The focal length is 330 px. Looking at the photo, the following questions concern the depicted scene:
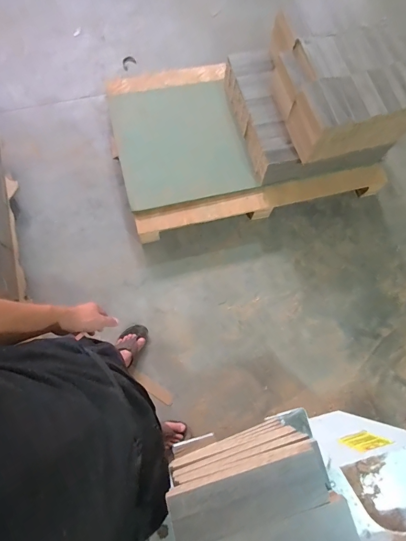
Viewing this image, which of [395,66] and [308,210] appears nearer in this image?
[395,66]

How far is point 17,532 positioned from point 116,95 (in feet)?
5.682

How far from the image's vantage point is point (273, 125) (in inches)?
52.50

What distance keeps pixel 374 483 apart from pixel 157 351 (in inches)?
34.12

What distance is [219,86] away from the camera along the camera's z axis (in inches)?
62.39

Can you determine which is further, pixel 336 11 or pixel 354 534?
pixel 336 11

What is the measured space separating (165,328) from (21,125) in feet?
3.977

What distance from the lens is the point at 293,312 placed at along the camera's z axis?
56.55 inches

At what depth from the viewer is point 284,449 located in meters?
0.462

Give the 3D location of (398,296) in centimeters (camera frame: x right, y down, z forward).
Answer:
(87.9, 11.6, 147.5)

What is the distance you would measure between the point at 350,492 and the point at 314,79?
48.99 inches

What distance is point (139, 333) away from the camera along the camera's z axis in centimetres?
137.6

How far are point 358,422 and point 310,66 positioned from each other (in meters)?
1.248

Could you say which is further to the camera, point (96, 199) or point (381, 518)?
point (96, 199)

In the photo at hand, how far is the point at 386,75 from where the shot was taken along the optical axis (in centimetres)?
108.4

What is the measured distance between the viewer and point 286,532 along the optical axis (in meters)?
0.413

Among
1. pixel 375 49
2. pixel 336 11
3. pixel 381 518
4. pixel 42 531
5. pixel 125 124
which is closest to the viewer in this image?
pixel 42 531

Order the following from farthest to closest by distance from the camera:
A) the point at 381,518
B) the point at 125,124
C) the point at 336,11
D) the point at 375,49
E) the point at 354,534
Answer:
1. the point at 125,124
2. the point at 336,11
3. the point at 375,49
4. the point at 381,518
5. the point at 354,534

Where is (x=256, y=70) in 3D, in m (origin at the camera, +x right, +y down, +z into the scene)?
(0.224, -0.845, 1.396)

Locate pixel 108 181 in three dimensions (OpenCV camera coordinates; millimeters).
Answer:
(-452, -427, 1586)

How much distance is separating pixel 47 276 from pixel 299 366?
112.6 cm

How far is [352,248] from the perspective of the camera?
1.532m

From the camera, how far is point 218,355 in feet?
4.586
